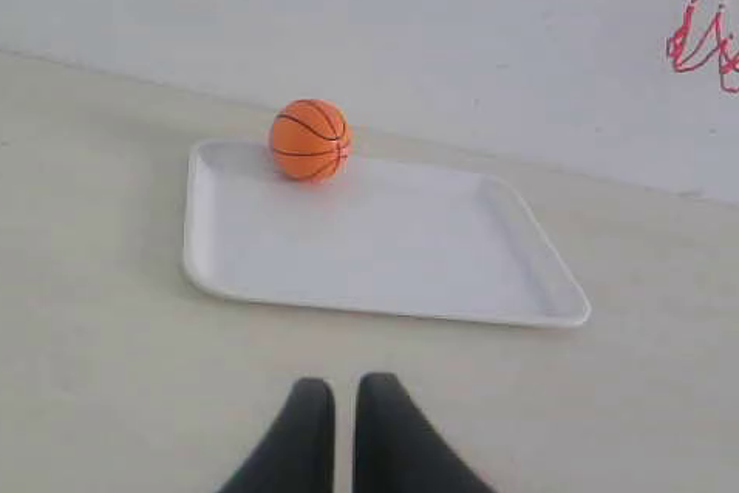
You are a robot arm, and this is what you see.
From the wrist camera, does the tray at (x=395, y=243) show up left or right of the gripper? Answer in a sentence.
Aligning the TCP with the tray requires a shift to the right.
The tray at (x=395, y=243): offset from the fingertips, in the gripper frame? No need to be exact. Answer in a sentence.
Using the gripper's own axes, the move from the fingertips to the tray at (x=395, y=243) is 0.03 meters right, 0.10 meters down and 0.39 meters forward.
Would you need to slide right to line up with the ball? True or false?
False
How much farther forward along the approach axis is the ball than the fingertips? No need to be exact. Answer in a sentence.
Looking down the gripper's axis, the fingertips are behind the ball by 0.43 meters.
